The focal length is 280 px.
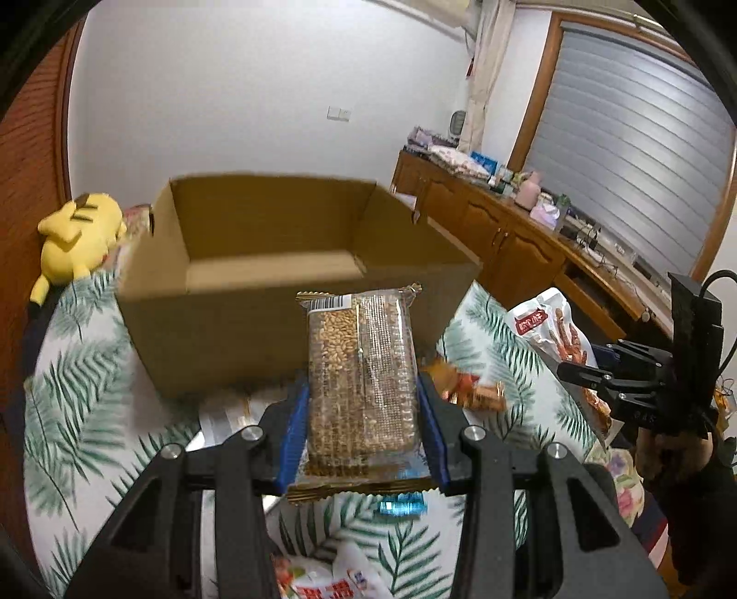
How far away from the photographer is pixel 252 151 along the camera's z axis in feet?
5.246

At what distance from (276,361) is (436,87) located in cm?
246.6

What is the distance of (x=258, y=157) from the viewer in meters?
1.652

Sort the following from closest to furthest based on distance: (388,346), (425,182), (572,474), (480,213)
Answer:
(572,474)
(388,346)
(480,213)
(425,182)

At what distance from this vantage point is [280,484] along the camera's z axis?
0.206 ft

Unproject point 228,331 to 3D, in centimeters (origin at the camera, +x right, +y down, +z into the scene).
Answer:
(-9.2, 1.7, 17.3)

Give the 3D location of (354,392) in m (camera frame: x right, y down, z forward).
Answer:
(-0.005, 0.033, 0.104)

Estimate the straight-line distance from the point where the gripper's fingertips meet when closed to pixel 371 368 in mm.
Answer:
24

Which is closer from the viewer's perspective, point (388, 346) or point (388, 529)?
point (388, 346)

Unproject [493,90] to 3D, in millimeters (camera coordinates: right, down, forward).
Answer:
(972, -1655, 1536)

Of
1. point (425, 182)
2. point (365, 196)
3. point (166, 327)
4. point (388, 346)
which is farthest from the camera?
point (425, 182)

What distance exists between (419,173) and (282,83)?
3.910ft

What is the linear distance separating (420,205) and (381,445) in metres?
2.097

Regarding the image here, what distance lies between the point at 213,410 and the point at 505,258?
1.554 m

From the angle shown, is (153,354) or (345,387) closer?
(345,387)

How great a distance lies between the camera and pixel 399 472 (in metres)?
0.089

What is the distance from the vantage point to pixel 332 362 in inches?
4.37

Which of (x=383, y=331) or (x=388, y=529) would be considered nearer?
(x=383, y=331)

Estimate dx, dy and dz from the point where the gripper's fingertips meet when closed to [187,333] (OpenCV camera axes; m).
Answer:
(-0.117, -0.017, 0.027)

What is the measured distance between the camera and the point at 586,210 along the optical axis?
128.7 cm

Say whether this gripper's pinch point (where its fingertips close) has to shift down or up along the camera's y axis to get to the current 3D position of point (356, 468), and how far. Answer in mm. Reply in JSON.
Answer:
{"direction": "down", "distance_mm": 24}

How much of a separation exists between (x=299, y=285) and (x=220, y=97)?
1879 millimetres

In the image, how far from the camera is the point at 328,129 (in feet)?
5.650

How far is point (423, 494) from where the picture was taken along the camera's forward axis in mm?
194

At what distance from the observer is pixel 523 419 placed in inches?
10.98

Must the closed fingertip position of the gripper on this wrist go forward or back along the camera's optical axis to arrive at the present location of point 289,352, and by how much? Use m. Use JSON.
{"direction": "forward", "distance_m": 0.088}

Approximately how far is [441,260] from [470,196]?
1.499 metres
